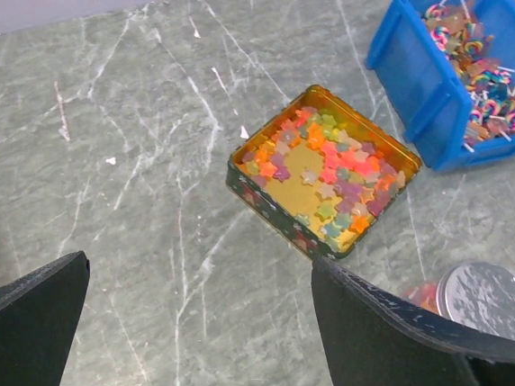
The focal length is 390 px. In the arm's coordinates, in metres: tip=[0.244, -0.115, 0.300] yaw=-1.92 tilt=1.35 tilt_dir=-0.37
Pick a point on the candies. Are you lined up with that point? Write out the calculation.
Candies: at (324, 175)
Spot straight below the gripper: (190, 356)
Offset right in the image ≈ 0.161 m
Offset up in the image ≈ 0.217 m
Image right, in the arm's axes = (cos(yaw), sin(yaw)) = (cos(-1.92), sin(-1.92)) = (-0.342, -0.940)
Image up, in the arm's axes = (-sin(yaw), cos(yaw)) = (0.940, -0.342)
Move = offset right × image right + offset up × image up = 0.161 × (-0.342, -0.940) + 0.217 × (0.940, -0.342) = (0.149, -0.226) m
Goal = tip + move = (0.244, -0.115) + (0.149, -0.226) = (0.393, -0.341) m
Length of the move = √(0.149² + (-0.226)²) = 0.271 m
Lined up (within 0.02 m)? 0.271 ≥ 0.02, so no
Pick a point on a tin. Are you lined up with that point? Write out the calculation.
Tin: at (277, 219)
Spot straight below the gripper: (190, 356)
Offset right in the image ≈ 0.094 m
Offset up in the image ≈ 0.147 m
Image right, in the arm's axes = (cos(yaw), sin(yaw)) = (cos(-1.92), sin(-1.92)) = (-0.342, -0.940)
Image up, in the arm's axes = (-sin(yaw), cos(yaw)) = (0.940, -0.342)
Move = offset right × image right + offset up × image up = 0.094 × (-0.342, -0.940) + 0.147 × (0.940, -0.342) = (0.106, -0.139) m
Goal = tip + move = (0.244, -0.115) + (0.106, -0.139) = (0.350, -0.254) m
Length of the move = √(0.106² + (-0.139)²) = 0.175 m
Lined up (within 0.02 m)? 0.175 ≥ 0.02, so no
